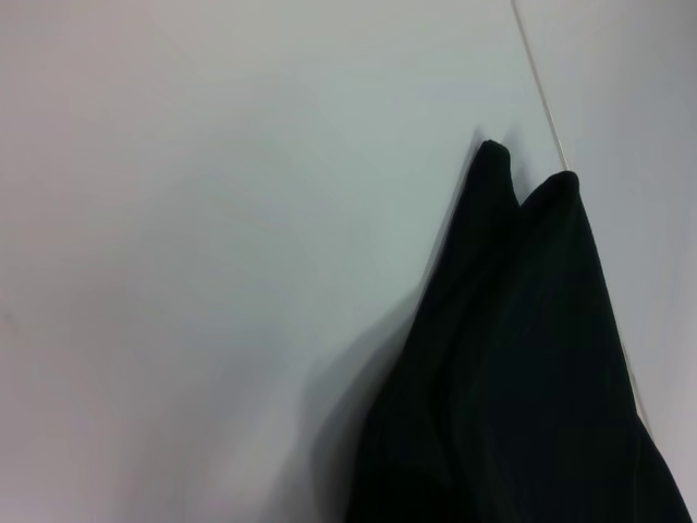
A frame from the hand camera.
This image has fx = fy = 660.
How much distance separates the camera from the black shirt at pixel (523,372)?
25.1 centimeters
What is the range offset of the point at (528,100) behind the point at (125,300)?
17.5 centimeters
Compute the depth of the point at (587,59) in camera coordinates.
38.3 centimeters
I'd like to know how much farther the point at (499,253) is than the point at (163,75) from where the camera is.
10.3 centimeters
